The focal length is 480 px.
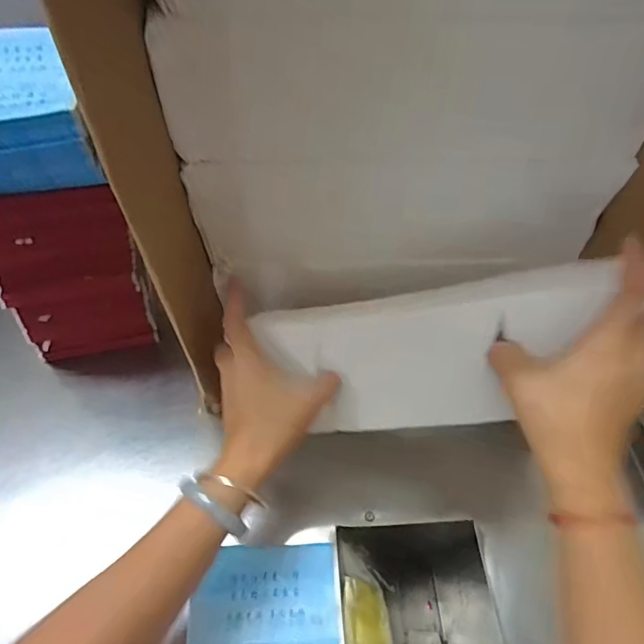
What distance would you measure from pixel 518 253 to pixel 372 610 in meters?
0.34

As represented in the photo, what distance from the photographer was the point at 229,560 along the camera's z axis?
1.264ft

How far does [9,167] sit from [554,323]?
415mm

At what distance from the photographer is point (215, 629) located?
35.0 centimetres

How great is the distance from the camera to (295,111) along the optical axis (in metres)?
0.39

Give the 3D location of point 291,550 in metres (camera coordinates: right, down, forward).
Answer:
(-0.027, 0.203, 0.395)

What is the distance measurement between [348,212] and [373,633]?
0.36 metres

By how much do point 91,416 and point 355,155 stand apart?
1.170 ft

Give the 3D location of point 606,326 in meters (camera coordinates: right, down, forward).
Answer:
(0.168, 0.005, 0.288)

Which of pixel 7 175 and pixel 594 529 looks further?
pixel 7 175

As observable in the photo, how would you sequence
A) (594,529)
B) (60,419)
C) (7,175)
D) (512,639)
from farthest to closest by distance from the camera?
1. (60,419)
2. (7,175)
3. (512,639)
4. (594,529)

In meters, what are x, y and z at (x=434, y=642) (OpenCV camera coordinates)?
(0.121, 0.344, 0.467)

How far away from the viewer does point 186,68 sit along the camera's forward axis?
0.36 meters

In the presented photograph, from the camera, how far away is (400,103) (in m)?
0.41

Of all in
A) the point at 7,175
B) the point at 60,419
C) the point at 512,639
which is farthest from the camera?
the point at 60,419

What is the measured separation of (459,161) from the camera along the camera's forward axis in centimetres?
42.2

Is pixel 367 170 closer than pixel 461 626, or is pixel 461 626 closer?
pixel 367 170

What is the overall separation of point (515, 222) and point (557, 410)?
19.0 centimetres

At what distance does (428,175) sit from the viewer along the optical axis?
1.393ft

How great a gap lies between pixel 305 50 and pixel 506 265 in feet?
0.75

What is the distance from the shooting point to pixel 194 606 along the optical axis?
358mm

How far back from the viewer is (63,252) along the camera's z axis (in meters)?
0.45

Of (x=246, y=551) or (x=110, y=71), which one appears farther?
(x=246, y=551)
